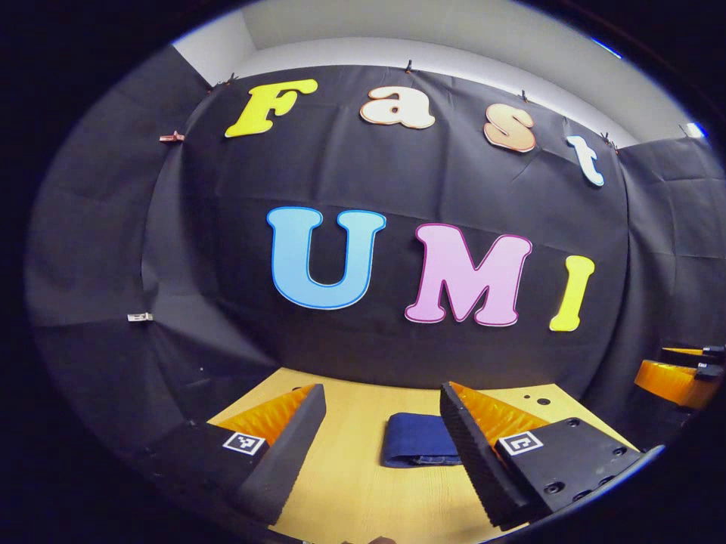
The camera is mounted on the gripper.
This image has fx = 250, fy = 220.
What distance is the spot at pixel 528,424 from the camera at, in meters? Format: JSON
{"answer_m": 0.07}
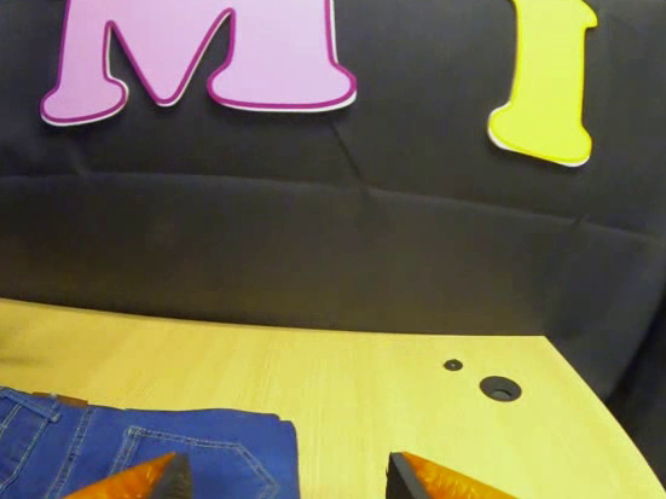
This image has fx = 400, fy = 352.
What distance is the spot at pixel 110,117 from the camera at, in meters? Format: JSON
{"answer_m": 0.38}
